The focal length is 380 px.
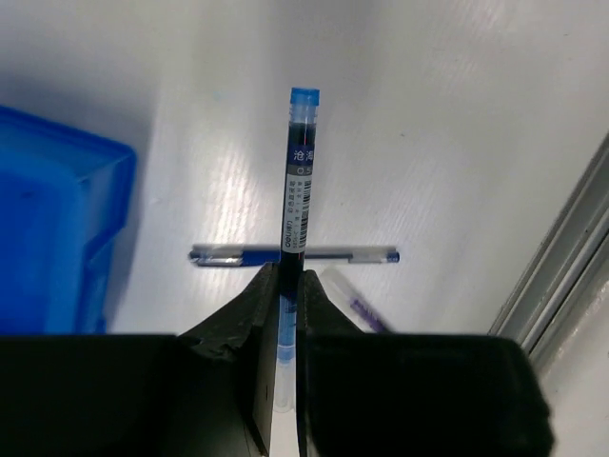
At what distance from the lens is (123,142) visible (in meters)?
0.233

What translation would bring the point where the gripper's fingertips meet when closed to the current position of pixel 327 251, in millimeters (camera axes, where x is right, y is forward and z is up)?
(23, 121, 2)

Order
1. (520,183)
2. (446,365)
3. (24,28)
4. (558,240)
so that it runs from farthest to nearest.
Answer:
(558,240) > (520,183) > (24,28) > (446,365)

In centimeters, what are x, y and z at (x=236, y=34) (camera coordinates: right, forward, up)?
(-3.9, 21.5, 11.4)

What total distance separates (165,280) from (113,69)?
142 mm

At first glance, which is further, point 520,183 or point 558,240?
point 558,240

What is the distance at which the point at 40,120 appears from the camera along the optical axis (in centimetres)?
21.9

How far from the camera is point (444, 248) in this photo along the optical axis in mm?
277

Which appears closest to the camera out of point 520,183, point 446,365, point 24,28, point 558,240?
point 446,365

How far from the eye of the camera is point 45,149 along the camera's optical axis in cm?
18.1

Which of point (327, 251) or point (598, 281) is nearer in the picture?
point (327, 251)

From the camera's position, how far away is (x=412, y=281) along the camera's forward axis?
28.6cm

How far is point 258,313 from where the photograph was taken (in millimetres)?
94

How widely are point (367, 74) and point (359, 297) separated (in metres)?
0.158

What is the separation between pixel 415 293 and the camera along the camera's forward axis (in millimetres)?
291

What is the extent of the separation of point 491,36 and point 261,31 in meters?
0.139

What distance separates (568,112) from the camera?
0.246 meters

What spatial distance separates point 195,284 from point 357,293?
0.121 m

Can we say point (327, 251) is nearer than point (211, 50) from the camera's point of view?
No

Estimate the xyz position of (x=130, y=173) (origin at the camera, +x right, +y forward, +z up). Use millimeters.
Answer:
(-109, 234, 37)

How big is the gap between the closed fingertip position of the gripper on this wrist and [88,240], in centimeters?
10.8

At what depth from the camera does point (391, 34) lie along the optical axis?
0.723 ft

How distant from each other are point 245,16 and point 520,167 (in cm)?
20.5

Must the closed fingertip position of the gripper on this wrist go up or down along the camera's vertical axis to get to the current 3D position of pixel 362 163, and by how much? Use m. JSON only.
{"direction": "up", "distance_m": 0.062}

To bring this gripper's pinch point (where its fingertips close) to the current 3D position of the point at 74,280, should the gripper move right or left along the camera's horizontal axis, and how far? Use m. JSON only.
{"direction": "left", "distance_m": 0.103}

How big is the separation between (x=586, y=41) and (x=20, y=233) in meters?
0.384

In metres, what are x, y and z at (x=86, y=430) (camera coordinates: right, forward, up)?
(-0.017, 0.029, -0.016)
